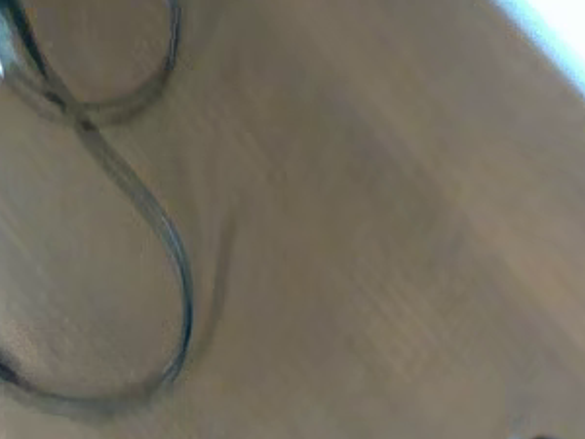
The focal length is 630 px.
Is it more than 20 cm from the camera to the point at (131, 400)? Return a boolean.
true
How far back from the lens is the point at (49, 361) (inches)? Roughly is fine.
15 in
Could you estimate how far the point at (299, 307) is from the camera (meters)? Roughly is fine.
0.42 m
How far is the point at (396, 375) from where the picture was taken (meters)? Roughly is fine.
0.42 m
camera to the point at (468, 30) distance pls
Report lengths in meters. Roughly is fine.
0.49 m
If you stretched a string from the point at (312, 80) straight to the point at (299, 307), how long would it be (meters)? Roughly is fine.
0.16 m
